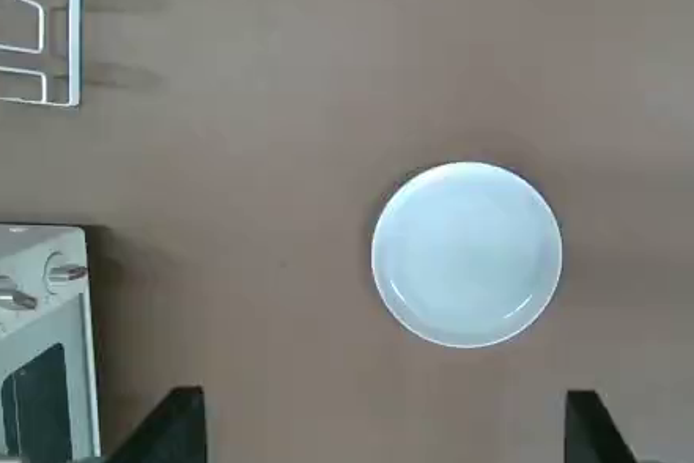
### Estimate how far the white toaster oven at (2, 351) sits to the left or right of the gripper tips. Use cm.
31.9 to the left

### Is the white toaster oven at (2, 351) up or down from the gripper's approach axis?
down

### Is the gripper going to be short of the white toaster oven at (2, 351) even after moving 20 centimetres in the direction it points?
Yes.

